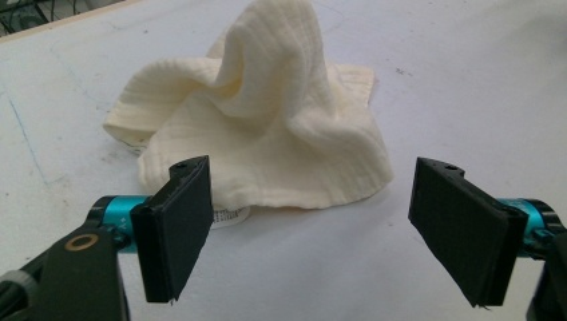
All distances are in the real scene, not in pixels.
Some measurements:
(1) Estimate the distance that separates the point at (336, 125) and the point at (167, 294).
Solution: 120 mm
(2) With the point at (270, 139) as zero, what's the depth of the point at (16, 135)?
Solution: 49 mm
(3) From the camera, how far is the point at (167, 294)?
Solution: 70 mm
(4) The point at (137, 269) and the point at (270, 139): distance?
Solution: 100 mm
(5) Estimate how far from the lens the point at (336, 125) is.
Solution: 162 mm
(6) Work out which of the point at (490, 133) and the point at (137, 269) is closer to the camera.
Solution: the point at (137, 269)
(7) The point at (143, 177) — depth?
Solution: 170 mm
